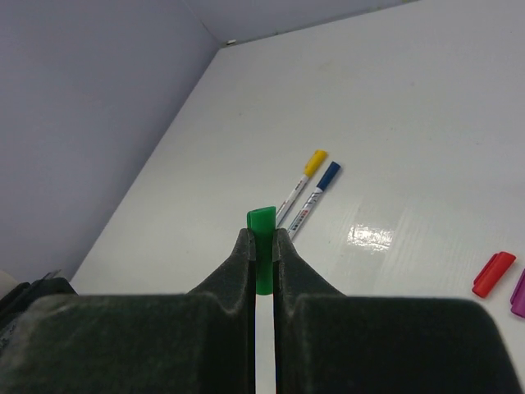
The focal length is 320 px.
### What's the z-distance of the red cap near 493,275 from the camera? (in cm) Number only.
25.5

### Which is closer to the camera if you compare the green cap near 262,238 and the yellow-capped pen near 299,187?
green cap

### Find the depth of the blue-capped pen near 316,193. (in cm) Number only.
40.0

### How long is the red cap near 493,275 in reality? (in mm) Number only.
43

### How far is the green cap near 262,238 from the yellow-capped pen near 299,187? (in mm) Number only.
297

